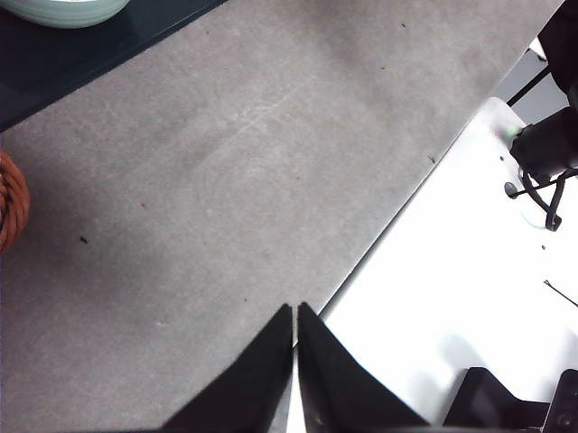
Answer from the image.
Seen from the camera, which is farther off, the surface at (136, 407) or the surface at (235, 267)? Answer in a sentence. I'd go with the surface at (235, 267).
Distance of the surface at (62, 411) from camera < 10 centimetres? no
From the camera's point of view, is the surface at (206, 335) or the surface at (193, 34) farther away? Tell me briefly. The surface at (193, 34).
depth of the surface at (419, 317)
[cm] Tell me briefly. About 35.0 centimetres.
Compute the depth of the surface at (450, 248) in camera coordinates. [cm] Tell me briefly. Roughly 38.8 centimetres from the viewpoint.
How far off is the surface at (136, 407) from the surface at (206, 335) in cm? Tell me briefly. Approximately 5.7 centimetres.
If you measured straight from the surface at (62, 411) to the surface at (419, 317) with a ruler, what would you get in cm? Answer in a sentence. I get 26.6 centimetres.
